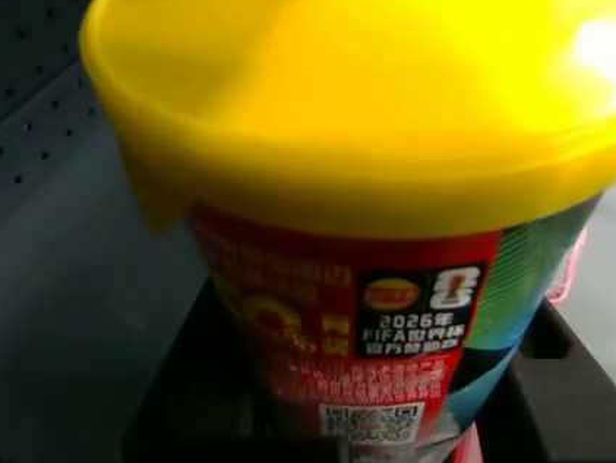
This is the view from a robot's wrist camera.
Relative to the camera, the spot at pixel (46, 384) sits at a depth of 10 inches.
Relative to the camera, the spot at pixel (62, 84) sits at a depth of 12 inches.
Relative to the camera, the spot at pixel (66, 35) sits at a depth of 12 inches.
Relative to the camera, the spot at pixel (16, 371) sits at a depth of 10 inches.
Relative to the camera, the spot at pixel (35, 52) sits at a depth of 11 inches.
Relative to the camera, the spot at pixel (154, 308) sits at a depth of 10 inches.
